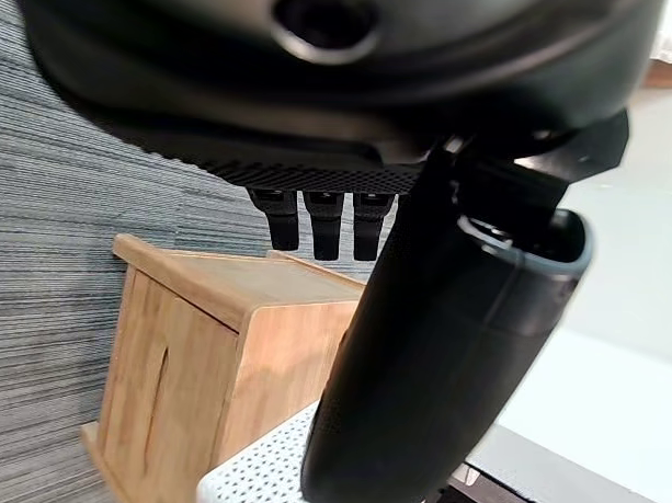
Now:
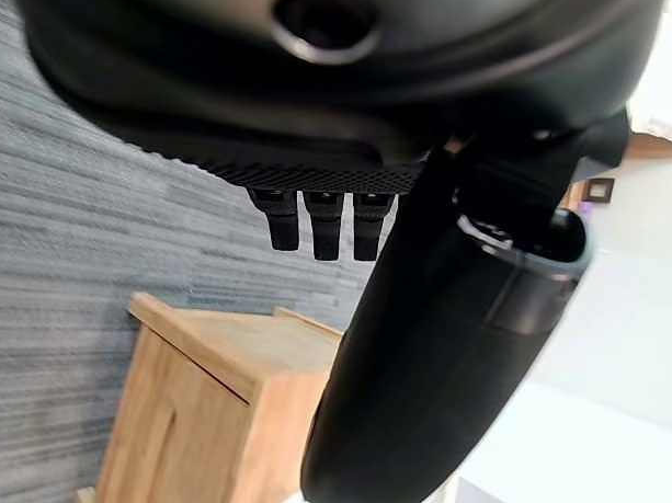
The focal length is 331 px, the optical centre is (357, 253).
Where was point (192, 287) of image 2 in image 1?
[177, 228]
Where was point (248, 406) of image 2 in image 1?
[238, 335]
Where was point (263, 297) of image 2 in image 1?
[254, 239]
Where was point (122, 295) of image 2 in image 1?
[103, 236]
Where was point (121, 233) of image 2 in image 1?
[94, 170]
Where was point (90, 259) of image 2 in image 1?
[64, 197]
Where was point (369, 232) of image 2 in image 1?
on the gripper
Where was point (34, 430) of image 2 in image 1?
[30, 370]
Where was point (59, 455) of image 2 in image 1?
[59, 393]
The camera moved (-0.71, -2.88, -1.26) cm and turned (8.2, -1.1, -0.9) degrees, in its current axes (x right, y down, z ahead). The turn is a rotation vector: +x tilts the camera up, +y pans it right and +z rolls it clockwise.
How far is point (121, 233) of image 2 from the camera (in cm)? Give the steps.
In image 1: (94, 170)
Lens distortion: small
Without the rotation = (94, 170) rotated by (-8.2, 1.1, 0.9) degrees = (112, 216)
Parallax in y = 216 - 233 = -17 px
Pixels from centre = 216 - 253 = -37 px
Depth = (focal length * move down - pixels from centre * move ahead) / parallax = (331 * (-2.88) - (-37) * (-1.26)) / (-17) = (-953.28 - 46.62) / (-17) = -999.9 / (-17) = 58.8 cm
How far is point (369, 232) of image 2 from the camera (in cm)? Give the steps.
In image 1: it moves with the camera, so can't triangulate
Depth: about 17.2 cm
